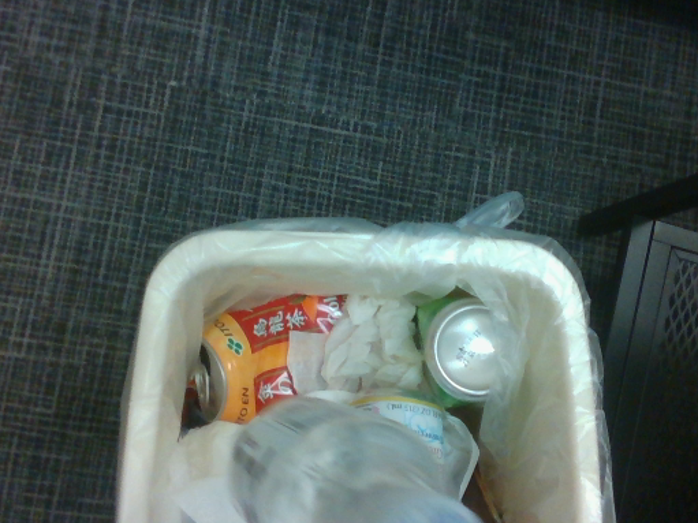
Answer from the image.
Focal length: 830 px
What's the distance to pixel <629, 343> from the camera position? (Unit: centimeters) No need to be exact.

about 87 cm

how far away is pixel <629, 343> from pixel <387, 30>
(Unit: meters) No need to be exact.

about 0.42 m

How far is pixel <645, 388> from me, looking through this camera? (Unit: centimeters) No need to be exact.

about 87 cm

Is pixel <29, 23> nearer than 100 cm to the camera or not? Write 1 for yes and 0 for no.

1

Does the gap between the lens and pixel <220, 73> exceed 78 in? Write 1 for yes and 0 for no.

0

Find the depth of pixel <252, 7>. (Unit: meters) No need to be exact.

about 0.88 m

